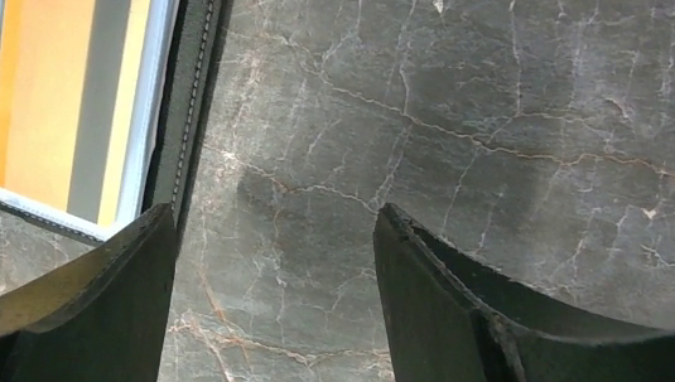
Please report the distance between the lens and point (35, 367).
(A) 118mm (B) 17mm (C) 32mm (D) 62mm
D
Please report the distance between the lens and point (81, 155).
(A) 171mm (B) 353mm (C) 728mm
A
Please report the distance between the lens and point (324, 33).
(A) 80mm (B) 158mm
B
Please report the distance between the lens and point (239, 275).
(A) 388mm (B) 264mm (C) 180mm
C
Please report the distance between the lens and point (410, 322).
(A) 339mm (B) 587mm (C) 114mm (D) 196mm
C
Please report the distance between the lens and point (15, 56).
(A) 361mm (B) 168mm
B
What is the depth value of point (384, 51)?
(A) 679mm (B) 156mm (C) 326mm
B
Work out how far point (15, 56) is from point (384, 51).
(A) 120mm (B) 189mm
A
